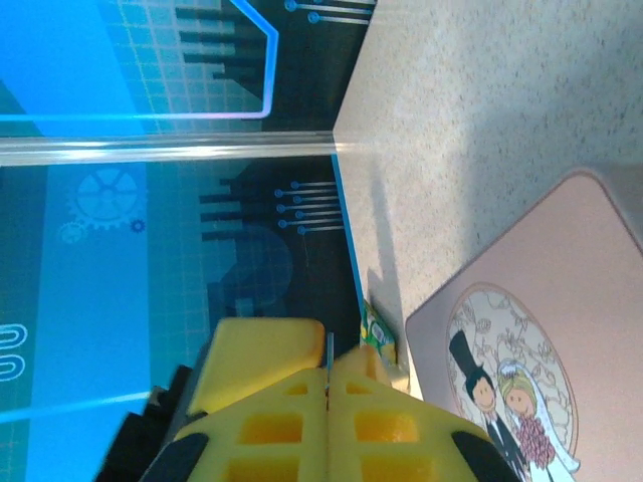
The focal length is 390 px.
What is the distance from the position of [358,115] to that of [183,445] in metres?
0.706

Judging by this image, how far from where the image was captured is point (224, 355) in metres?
0.115

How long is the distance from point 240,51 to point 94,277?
503 millimetres

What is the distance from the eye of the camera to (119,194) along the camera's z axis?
32.20 inches

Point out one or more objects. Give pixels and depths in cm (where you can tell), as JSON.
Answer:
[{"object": "pink tin", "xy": [532, 342], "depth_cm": 20.9}, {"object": "key", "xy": [329, 347]}]

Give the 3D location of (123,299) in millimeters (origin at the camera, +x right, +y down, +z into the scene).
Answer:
(-384, 105, 751)

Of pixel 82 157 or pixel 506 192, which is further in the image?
pixel 82 157

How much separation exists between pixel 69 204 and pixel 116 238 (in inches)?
4.77

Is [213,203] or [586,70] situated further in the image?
[213,203]

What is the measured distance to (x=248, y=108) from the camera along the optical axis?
2.669 ft

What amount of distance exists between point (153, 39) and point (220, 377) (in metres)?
0.681

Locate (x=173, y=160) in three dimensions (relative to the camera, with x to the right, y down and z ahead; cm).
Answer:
(-32.9, -18.7, 86.2)

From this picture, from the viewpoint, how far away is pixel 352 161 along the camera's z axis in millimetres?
763

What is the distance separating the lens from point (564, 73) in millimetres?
276

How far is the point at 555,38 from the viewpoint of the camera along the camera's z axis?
281 mm

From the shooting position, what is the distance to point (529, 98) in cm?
30.9

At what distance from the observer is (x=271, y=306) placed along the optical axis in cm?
79.7

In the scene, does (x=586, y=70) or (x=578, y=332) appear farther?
(x=586, y=70)
